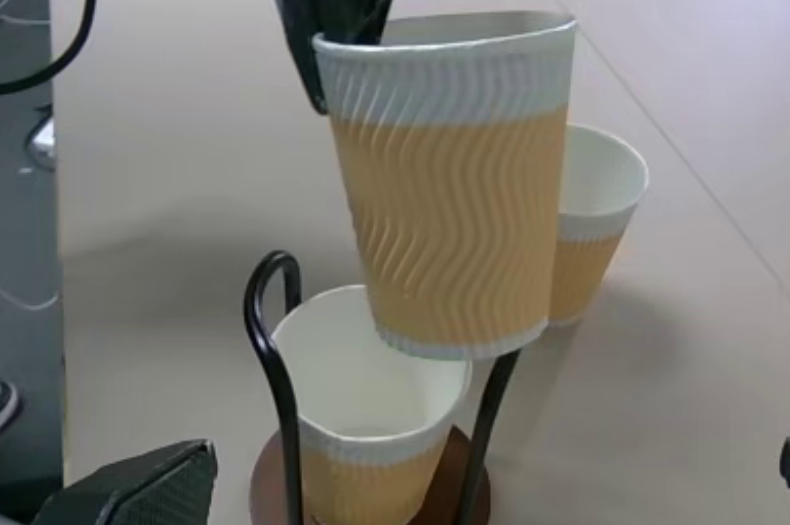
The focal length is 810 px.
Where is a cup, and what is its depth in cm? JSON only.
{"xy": [446, 113], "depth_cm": 19.1}
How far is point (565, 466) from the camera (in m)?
0.38
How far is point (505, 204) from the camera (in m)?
0.21
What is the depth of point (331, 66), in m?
0.20
